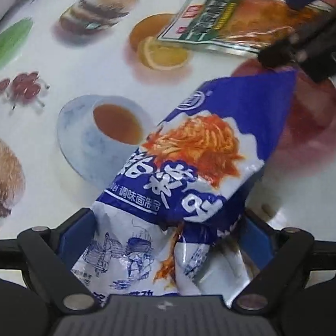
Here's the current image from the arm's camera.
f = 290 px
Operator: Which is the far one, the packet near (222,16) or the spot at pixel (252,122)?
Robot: The packet near (222,16)
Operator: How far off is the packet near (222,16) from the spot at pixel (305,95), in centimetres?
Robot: 11.7 cm
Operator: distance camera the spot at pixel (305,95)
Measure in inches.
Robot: 7.5 in
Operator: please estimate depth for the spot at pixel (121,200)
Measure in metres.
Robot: 0.144 m
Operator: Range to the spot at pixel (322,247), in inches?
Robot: 3.5 in
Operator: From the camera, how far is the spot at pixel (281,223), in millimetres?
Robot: 158 mm
